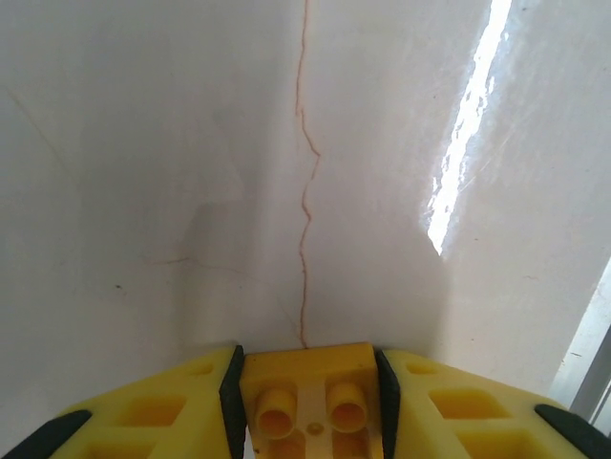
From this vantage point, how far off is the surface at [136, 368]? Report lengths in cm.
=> 9.4 centimetres
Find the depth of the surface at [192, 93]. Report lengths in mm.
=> 74 millimetres
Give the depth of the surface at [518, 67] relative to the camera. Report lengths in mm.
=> 73 millimetres
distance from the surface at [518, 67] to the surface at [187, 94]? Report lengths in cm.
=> 6.6 centimetres
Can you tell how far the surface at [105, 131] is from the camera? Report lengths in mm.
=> 76 millimetres
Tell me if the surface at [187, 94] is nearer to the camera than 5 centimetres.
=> nope
